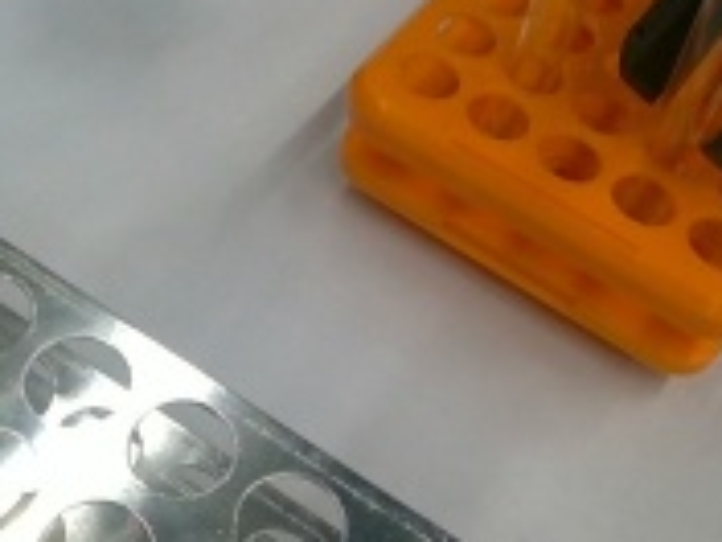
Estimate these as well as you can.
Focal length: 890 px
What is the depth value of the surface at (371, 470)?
9.3 in.

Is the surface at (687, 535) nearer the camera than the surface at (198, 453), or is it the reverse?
The surface at (198, 453).

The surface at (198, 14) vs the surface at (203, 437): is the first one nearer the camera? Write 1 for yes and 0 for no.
0

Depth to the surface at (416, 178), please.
10.3 in.

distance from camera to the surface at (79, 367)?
6.3 in.

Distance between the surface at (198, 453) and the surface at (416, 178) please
5.1 in.

